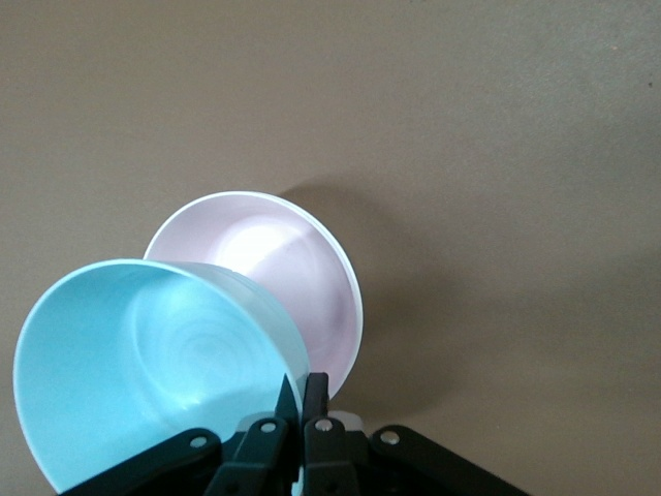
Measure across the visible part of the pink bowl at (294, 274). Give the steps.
Real size: about 11.0 cm
Opposite edges: (186, 206), (360, 335)
Size in pixels = sqrt((360 - 186)^2 + (335 - 206)^2) = 217 px
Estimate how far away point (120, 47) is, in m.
0.25
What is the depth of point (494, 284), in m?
0.21
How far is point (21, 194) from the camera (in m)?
0.28
